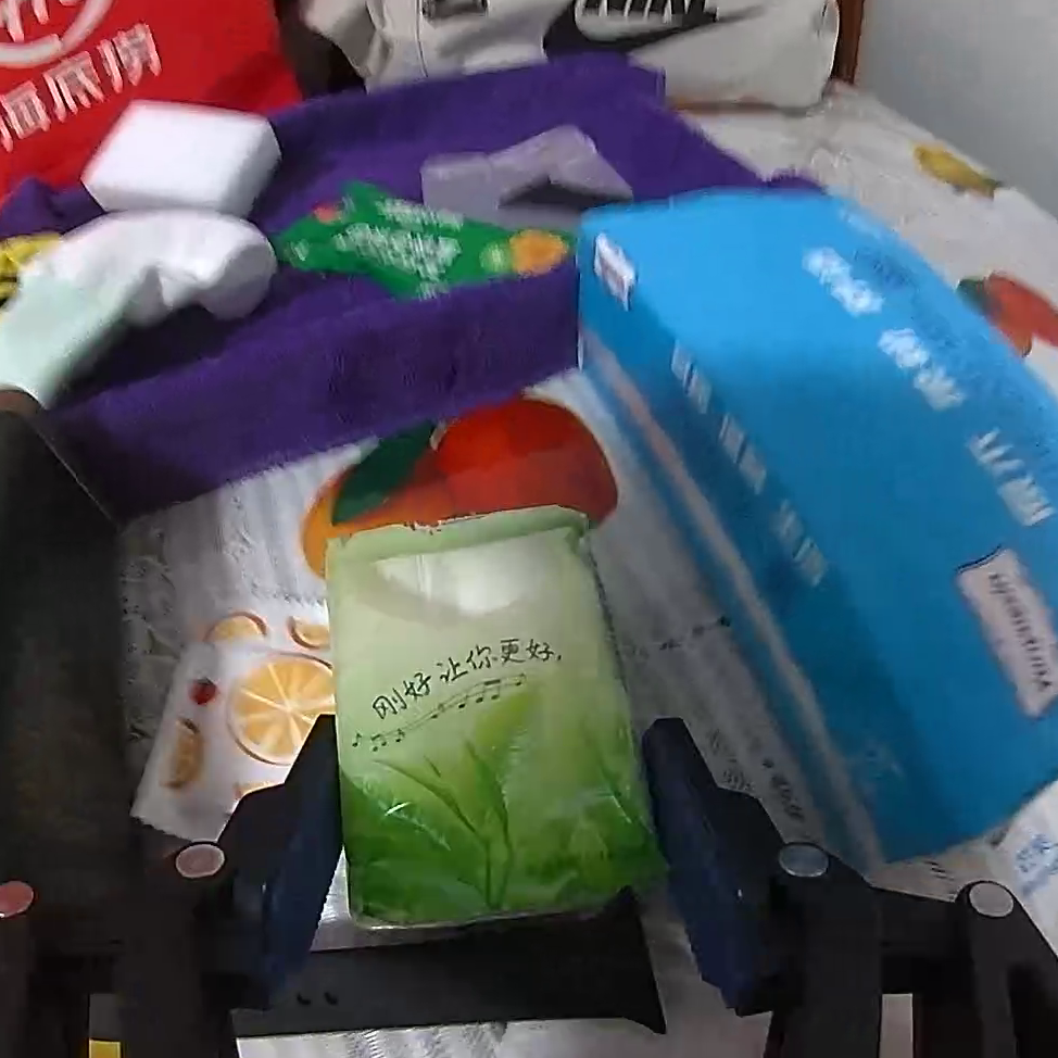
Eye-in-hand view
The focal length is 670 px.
1. To end up at the green tissue pack located at (495, 791), does the white foam block located at (169, 153) have to move farther from the camera or closer to it?
1: farther
2: closer
2: closer
2. In the photo, is the green tissue pack located at (495, 791) further right or further left than the blue tissue pack located at (947, 594)?
1: right
2: left
2: left
3. With respect to the blue tissue pack located at (947, 594), where is the white foam block located at (169, 153) in depth from the camera: closer or farther?
1: closer
2: farther
2: farther
4. Going by the photo, to move the green tissue pack located at (495, 791) to where the white foam block located at (169, 153) is, would you go right or left?
1: left
2: right
1: left
5. vertically in the picture, does the blue tissue pack located at (947, 594) go down or up to reach the white foam block located at (169, 153)?
1: down
2: up
2: up
6. In terms of width, is the green tissue pack located at (495, 791) larger than 72 millimeters?
1: Yes
2: No
2: No
7. Judging by the image, which way, down or up, should the green tissue pack located at (495, 791) go to reach the white foam block located at (169, 153)?
1: down
2: up
2: up
